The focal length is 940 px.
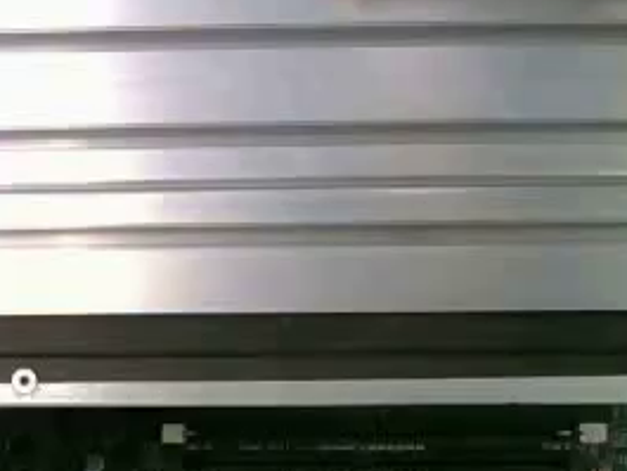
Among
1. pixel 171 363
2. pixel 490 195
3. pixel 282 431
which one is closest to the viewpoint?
pixel 171 363

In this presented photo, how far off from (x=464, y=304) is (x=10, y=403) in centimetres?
20.5

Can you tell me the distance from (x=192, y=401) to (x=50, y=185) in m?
0.218

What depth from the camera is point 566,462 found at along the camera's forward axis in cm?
31.4

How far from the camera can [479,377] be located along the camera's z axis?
0.596 feet

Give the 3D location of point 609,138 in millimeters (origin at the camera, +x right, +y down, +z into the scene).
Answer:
(116, -38, 365)

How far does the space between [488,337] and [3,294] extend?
248mm

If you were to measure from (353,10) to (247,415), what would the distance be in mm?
166

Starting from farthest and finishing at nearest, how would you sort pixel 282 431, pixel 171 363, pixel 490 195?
pixel 490 195 → pixel 282 431 → pixel 171 363

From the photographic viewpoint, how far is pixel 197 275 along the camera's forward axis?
1.216ft

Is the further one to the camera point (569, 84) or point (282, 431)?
point (569, 84)

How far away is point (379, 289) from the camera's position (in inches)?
14.27

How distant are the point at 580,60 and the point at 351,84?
0.091 m

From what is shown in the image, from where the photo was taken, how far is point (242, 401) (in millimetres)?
186

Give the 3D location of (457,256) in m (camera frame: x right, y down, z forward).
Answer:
(0.056, 0.008, 0.362)

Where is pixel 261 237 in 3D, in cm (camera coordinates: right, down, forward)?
(-2.0, 0.2, 37.1)

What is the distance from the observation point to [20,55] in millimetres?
397

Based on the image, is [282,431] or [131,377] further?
[282,431]

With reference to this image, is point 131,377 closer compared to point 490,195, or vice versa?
point 131,377

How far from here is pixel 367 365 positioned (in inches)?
7.25

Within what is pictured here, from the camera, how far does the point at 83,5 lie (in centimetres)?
39.8

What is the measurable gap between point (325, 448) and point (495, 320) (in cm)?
15.9

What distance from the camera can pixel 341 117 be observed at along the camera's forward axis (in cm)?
37.8
